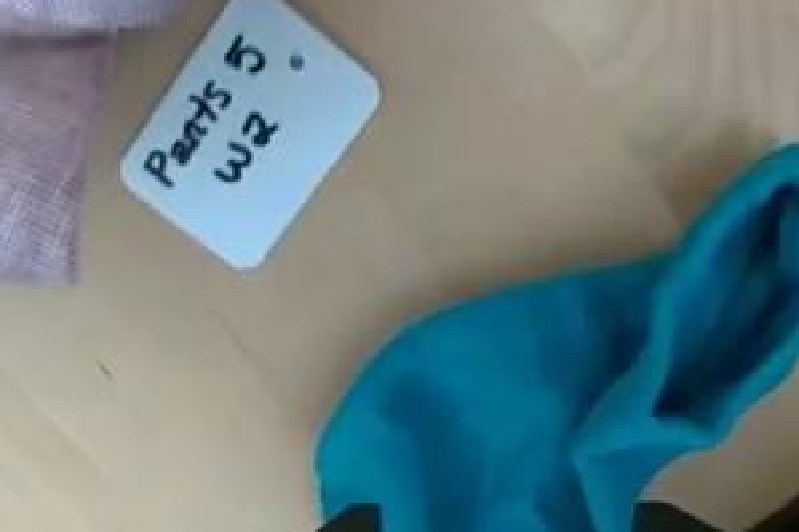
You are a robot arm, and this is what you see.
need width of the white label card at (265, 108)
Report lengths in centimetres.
Approx. 3.5 cm
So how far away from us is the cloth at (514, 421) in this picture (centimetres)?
Approx. 18.6 cm
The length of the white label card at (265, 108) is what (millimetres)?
Approx. 50 mm
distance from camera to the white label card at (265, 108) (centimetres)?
Approx. 17.8 cm
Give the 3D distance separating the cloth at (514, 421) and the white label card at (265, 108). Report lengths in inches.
Approx. 3.3 in
